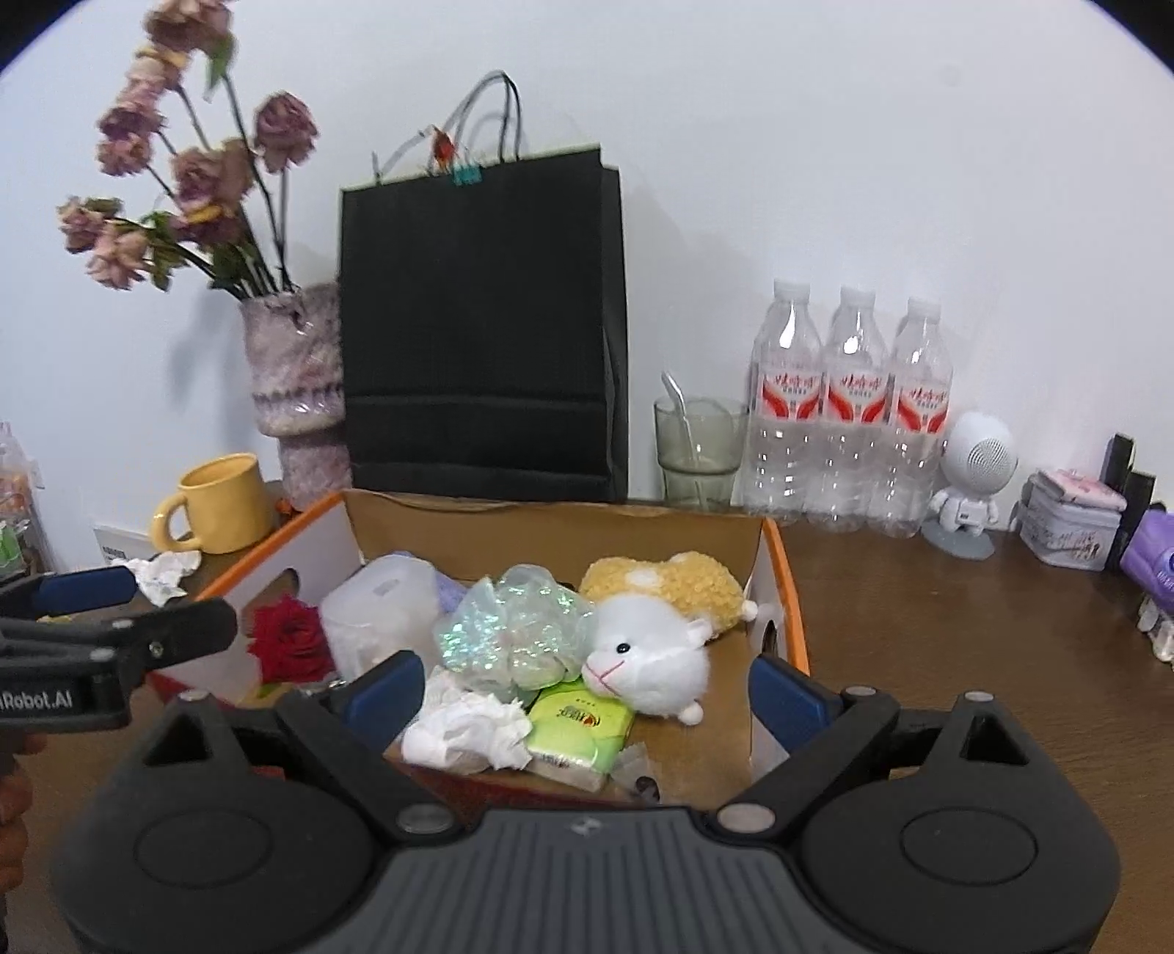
- 3D dist the plush sheep seen at 650,660 to the green packet seen at 577,737 (mm): 52
- the plush sheep seen at 650,660 real width (mm): 58
- the plush sheep seen at 650,660 z distance from camera (mm): 253
- the green packet camera range (mm): 254
